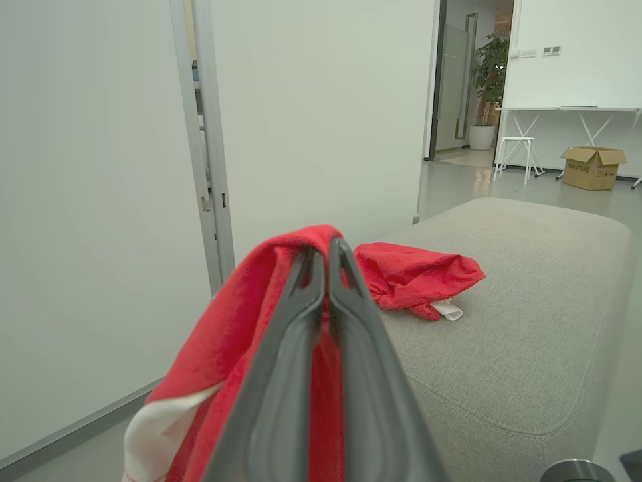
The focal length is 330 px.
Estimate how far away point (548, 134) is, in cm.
313.6
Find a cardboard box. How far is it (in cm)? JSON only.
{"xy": [593, 161], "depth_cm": 258.3}
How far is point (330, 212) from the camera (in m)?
1.094
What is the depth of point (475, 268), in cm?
51.0
